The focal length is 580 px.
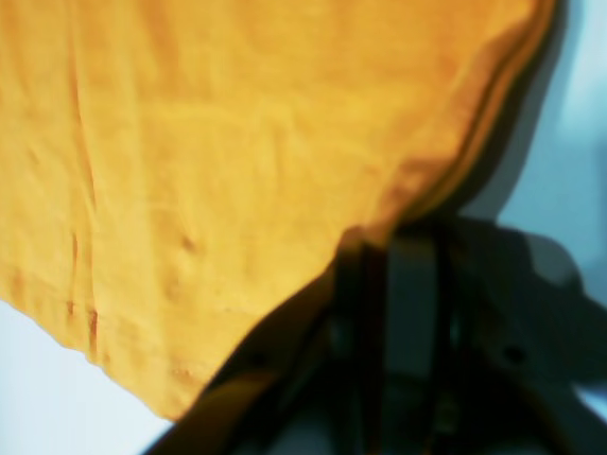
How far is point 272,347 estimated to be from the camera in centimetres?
8.4

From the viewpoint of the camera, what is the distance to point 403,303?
3.46 inches

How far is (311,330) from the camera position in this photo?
0.088m

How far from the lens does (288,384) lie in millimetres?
78

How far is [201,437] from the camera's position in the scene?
69 millimetres
